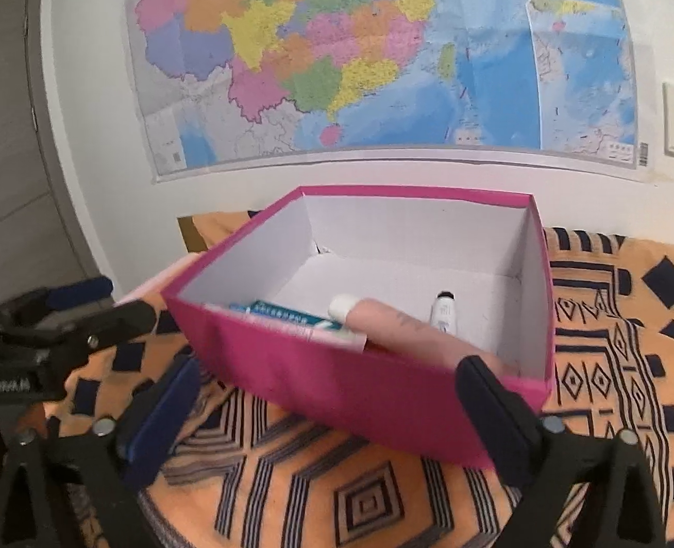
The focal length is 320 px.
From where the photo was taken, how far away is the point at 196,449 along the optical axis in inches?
8.61

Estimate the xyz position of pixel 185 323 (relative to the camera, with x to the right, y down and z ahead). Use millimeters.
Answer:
(-131, 43, 252)

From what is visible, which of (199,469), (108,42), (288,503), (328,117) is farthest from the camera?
(108,42)

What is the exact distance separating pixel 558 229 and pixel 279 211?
13.38 inches

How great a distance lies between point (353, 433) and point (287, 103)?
16.61 inches

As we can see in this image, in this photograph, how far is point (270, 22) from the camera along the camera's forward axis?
34.3 centimetres

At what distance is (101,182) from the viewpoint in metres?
0.848

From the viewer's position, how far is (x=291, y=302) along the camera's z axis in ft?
1.234

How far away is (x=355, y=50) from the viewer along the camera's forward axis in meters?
0.324

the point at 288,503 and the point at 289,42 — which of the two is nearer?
the point at 288,503

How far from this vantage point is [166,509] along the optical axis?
166mm

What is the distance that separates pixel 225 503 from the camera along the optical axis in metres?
0.176

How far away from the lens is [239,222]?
1.699ft

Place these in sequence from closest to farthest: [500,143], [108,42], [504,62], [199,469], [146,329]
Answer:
[146,329]
[199,469]
[504,62]
[500,143]
[108,42]

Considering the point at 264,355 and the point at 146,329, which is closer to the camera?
the point at 146,329

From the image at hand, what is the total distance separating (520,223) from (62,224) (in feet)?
4.925

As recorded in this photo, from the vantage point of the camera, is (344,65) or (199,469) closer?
(199,469)

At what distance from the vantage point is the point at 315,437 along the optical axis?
0.737 feet

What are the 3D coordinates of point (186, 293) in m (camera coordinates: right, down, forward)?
(-0.139, 0.018, 0.271)

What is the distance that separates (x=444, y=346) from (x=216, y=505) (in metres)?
0.211

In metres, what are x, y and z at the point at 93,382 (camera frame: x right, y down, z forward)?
(-0.298, 0.135, 0.287)

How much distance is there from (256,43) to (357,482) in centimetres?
54.0

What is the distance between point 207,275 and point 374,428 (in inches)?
8.21
